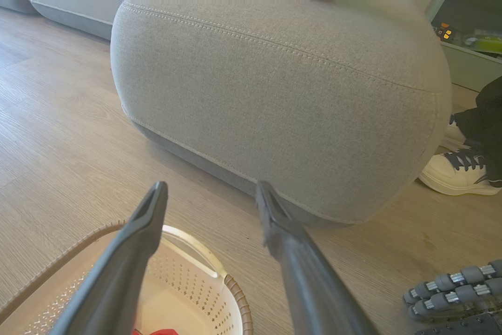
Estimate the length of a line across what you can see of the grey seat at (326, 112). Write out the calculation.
True span ≈ 55.7 cm
Endpoints: (124, 112), (451, 112)
Span in pixels = 451 - 124 = 327 px
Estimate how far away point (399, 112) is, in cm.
25.4
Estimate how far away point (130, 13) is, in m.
0.379
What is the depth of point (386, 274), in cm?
43.7
